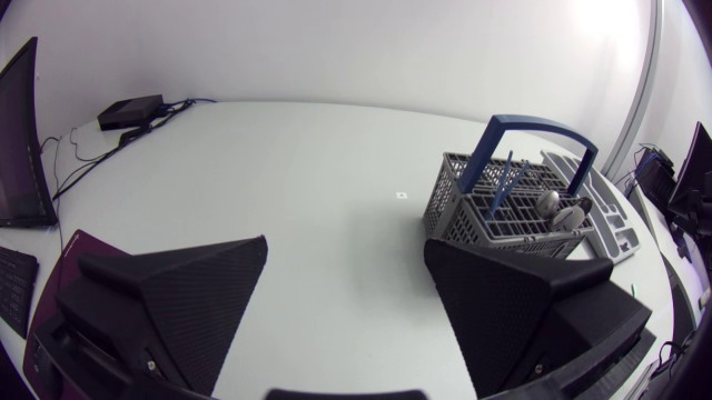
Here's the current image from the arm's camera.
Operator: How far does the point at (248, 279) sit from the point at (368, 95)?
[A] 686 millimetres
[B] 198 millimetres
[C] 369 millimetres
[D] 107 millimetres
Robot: A
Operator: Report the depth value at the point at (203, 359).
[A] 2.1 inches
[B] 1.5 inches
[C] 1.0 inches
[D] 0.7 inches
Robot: A
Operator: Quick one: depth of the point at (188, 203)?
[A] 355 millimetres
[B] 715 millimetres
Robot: A
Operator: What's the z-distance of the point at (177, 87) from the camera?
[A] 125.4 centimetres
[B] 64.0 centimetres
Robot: B
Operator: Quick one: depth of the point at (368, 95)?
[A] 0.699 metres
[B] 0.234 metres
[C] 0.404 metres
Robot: A
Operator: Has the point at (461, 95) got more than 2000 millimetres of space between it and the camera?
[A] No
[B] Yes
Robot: A
